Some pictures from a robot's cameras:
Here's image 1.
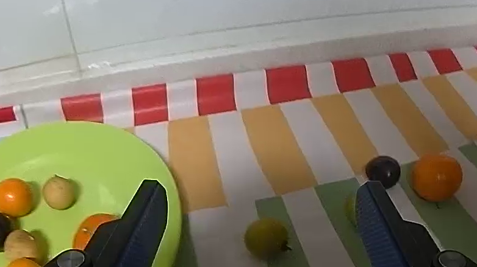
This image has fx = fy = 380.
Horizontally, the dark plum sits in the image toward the right.
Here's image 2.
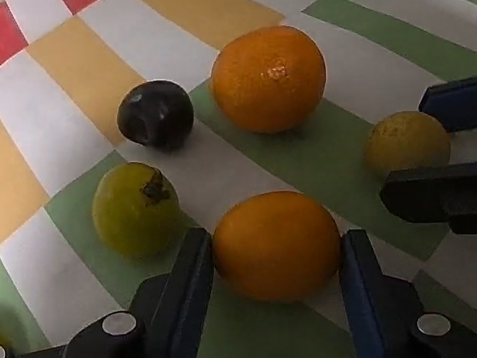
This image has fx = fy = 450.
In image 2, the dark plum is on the left.
